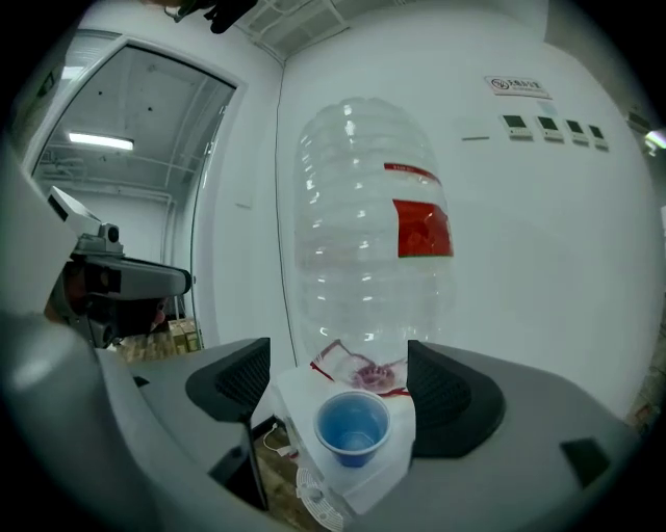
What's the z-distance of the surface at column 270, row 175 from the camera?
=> Roughly 71.9 centimetres.
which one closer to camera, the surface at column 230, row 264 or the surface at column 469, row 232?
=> The closer one is the surface at column 469, row 232.
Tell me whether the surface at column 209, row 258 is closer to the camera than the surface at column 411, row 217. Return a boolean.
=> False
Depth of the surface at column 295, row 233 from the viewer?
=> 61.6 centimetres from the camera.
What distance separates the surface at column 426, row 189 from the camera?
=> It's roughly 14.4 centimetres from the lens.
